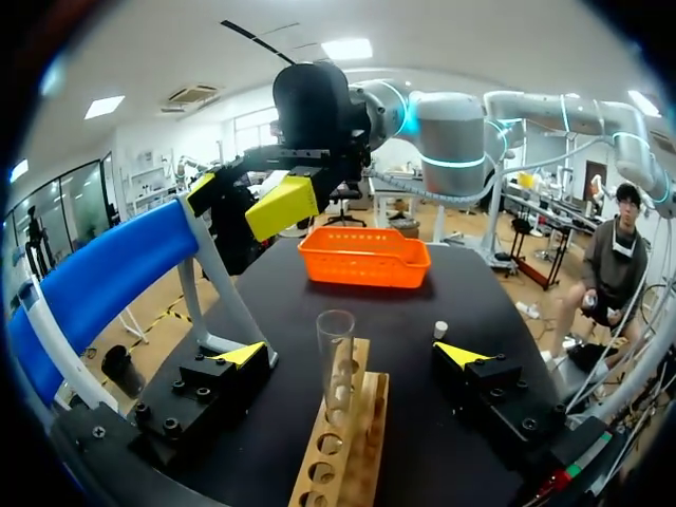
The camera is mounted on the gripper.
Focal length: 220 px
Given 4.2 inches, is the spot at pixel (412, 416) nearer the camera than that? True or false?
false
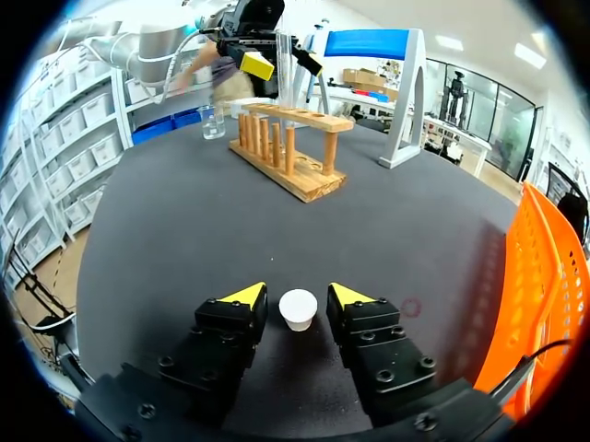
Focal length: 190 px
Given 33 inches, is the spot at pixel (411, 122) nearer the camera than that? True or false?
false
